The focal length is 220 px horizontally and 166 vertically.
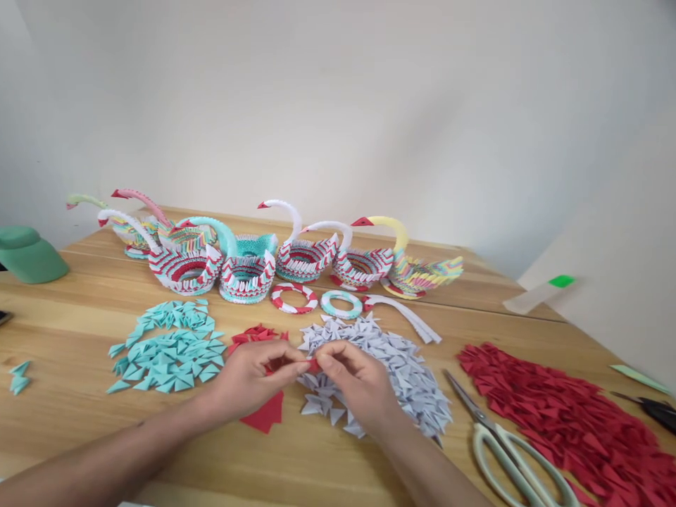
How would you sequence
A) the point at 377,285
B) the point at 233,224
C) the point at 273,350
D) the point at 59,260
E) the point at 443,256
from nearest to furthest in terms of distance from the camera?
the point at 273,350
the point at 59,260
the point at 377,285
the point at 233,224
the point at 443,256

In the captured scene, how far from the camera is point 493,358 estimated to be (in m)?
0.49

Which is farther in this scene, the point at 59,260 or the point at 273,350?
the point at 59,260

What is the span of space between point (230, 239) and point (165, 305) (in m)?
0.20

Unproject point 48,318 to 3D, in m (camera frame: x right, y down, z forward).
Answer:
(-0.471, 0.147, 0.240)

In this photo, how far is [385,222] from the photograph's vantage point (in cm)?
50.5

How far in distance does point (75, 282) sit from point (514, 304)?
99.5cm

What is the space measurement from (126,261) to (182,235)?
15.2cm

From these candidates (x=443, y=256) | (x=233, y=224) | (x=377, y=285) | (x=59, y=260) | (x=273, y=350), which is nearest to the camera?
(x=273, y=350)

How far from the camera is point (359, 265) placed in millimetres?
589

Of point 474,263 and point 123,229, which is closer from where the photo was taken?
point 123,229

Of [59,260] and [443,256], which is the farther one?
[443,256]

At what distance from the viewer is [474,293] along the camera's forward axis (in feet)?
2.27

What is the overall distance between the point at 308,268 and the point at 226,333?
0.23 m

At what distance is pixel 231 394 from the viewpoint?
19.3 cm

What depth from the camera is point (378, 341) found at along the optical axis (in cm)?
42.0

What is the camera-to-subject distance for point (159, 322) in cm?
29.8

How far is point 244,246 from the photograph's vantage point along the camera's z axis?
514mm

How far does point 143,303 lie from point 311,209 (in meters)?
0.55

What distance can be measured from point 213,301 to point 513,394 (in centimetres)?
49.9

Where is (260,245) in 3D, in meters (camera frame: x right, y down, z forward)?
(-0.189, -0.027, 0.524)

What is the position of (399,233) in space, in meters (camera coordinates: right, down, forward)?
(0.118, -0.056, 0.526)

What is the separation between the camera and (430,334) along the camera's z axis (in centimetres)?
48.4
